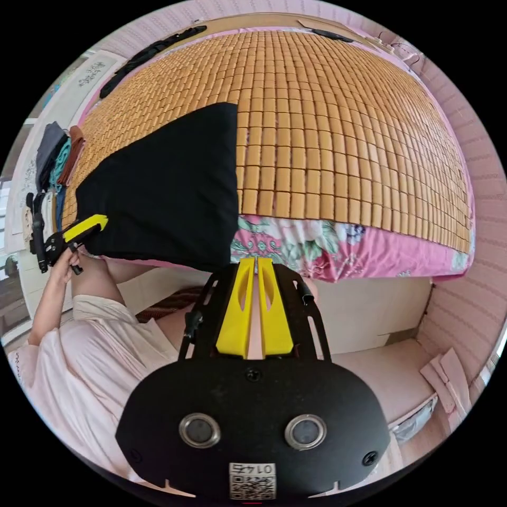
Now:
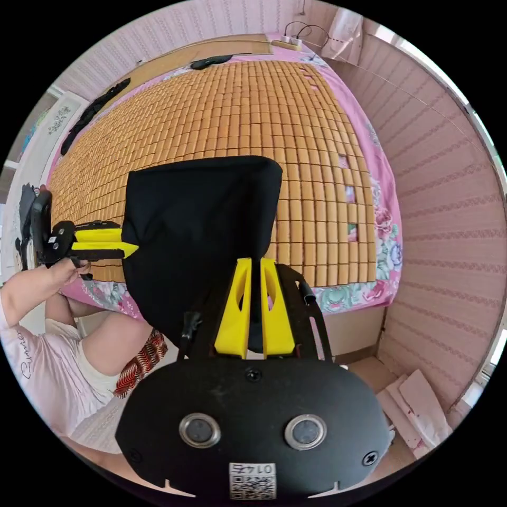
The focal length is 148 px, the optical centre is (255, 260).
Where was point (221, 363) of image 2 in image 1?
on the gripper
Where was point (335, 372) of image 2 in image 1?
on the gripper
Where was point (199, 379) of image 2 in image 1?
on the gripper
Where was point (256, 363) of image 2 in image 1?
on the gripper
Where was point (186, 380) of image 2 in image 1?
on the gripper
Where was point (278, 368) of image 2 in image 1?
on the gripper
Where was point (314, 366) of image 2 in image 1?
on the gripper
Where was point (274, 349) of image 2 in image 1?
on the gripper
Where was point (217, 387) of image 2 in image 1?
on the gripper
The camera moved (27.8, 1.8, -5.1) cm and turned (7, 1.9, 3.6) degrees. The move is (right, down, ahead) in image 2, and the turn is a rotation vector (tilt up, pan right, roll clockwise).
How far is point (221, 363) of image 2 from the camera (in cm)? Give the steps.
Match in image 1: it moves with the camera, so can't triangulate
Depth by eye ≈ 4.7 cm
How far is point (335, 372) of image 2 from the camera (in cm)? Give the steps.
Match in image 1: it moves with the camera, so can't triangulate
Depth by eye ≈ 4.2 cm
